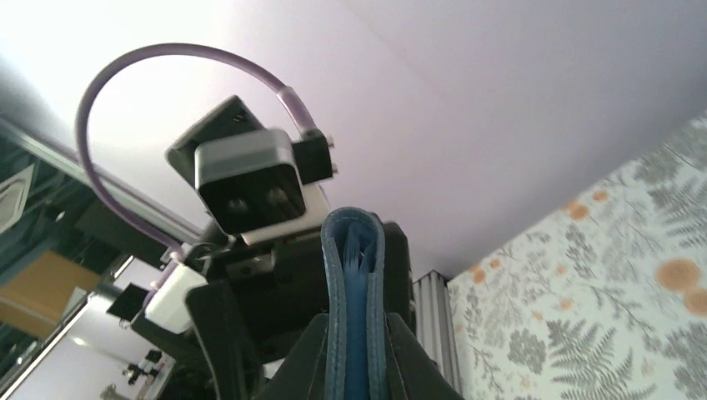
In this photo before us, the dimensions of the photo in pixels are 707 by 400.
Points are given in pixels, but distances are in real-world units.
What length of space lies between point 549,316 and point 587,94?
1.107 feet

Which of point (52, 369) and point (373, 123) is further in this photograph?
point (52, 369)

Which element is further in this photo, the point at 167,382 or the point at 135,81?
the point at 167,382

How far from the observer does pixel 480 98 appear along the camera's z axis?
22.17 inches

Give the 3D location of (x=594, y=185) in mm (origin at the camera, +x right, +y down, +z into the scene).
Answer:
(390, -29, 578)

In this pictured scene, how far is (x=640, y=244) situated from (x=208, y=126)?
1.751 ft

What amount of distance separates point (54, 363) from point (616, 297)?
4161 mm

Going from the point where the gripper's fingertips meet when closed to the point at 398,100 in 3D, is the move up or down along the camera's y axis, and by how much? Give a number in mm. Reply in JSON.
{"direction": "up", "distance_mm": 201}

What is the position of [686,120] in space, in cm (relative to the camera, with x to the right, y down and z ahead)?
(48.4, -12.1, 51.8)

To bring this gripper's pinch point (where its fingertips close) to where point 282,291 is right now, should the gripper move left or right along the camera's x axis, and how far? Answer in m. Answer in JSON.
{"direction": "left", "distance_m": 0.041}

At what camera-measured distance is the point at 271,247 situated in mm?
196

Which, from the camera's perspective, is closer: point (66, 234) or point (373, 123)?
point (373, 123)

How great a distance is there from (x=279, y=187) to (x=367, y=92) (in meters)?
0.461

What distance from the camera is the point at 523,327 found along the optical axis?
0.533m

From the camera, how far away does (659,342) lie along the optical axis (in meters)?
0.386

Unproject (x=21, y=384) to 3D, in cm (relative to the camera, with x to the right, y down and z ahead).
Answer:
(-273.0, 148.4, 291.3)

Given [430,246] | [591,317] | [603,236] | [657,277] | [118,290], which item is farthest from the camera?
[118,290]

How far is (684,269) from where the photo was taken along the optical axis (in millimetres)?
406

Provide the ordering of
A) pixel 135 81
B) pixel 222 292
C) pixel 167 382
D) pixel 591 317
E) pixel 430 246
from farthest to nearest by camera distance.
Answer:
pixel 167 382, pixel 430 246, pixel 135 81, pixel 591 317, pixel 222 292

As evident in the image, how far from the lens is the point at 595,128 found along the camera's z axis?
0.568 meters

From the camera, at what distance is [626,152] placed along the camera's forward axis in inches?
22.15

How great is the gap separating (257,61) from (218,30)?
7.0cm

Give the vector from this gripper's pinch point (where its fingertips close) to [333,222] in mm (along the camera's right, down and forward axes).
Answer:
(-8, -29, 2)

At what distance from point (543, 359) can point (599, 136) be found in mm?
362

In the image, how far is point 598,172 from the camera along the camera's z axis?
1.924 feet

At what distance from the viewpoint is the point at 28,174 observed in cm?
350.2

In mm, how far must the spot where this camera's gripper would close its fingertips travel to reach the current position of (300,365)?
34
